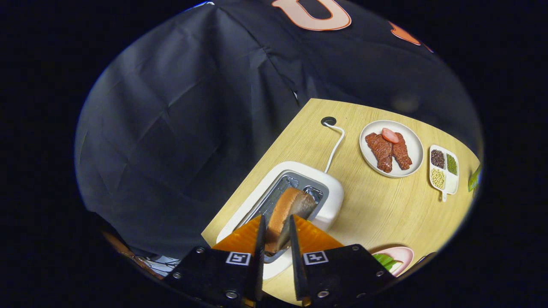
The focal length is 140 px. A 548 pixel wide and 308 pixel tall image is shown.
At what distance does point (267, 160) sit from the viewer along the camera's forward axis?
0.470 meters

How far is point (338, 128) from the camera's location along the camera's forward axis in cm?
38.6

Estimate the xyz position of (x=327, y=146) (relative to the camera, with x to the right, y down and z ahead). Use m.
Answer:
(0.147, -0.044, 0.405)

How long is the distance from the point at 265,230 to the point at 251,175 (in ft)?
1.177

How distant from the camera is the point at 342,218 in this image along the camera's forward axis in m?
0.268

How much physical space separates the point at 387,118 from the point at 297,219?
0.493m

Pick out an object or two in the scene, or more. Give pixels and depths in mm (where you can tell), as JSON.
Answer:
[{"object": "pink plate", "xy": [400, 256]}, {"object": "white plate", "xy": [391, 148], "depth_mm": 276}, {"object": "white toaster", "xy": [332, 201], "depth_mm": 153}]

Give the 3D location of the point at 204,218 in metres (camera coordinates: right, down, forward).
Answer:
(-0.502, 0.455, 0.774)

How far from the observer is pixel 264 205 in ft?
0.619

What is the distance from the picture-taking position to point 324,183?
0.568ft

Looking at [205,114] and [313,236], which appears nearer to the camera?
[313,236]

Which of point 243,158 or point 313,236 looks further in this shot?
point 243,158

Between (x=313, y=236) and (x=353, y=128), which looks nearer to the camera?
(x=313, y=236)

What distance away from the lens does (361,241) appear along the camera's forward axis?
0.214 metres

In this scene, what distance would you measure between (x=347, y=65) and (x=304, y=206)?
673 mm

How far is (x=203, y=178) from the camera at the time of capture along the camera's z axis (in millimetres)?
720

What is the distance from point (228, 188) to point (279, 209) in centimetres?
82.7

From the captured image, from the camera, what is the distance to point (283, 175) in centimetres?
20.7
